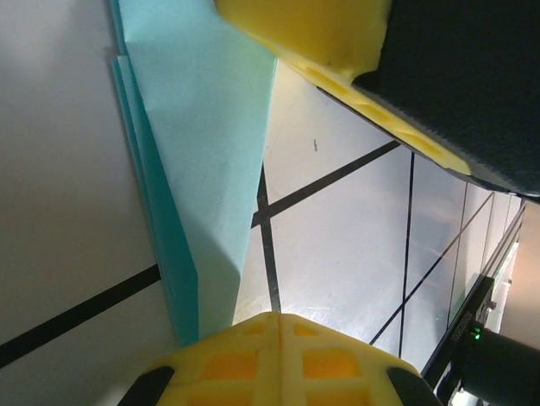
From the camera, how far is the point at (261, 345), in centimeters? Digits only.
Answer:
7.2
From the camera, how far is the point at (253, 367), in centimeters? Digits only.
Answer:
6.9
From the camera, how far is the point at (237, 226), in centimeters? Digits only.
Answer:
8.9
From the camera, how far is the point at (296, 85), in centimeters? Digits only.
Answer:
9.5
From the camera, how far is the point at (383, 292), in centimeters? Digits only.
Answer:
17.3
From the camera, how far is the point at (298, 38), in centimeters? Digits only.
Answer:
5.5
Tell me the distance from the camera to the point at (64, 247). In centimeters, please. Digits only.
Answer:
6.0
